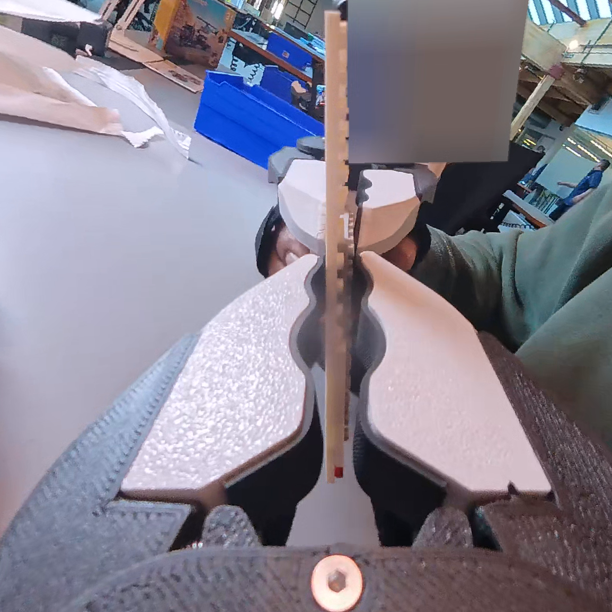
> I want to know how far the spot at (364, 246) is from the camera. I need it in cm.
Somewhere near 15.8 centimetres.
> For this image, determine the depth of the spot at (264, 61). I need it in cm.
I'd say 274.5 centimetres.
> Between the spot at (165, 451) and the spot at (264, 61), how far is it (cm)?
313.9 centimetres or so.
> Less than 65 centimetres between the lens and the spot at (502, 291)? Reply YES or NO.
YES
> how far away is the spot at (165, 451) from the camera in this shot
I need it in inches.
Looks like 2.8 inches.
